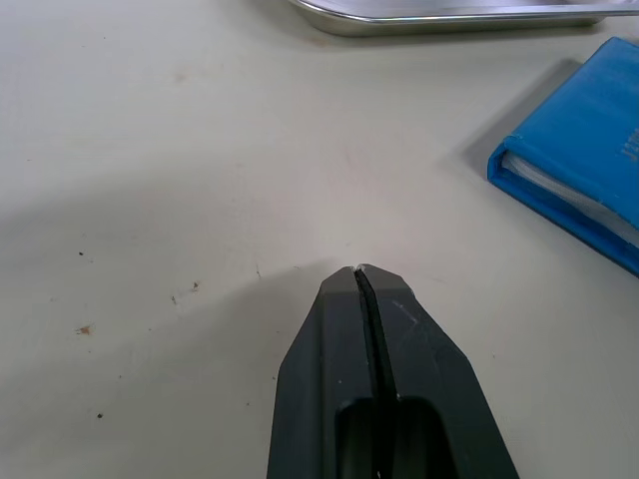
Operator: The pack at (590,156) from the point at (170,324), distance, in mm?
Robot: I'd say 164 mm.
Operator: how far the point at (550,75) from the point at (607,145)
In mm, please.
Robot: ~99 mm
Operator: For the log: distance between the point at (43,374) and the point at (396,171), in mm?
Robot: roughly 132 mm
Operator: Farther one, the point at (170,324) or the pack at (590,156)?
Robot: The pack at (590,156) is the farther one.
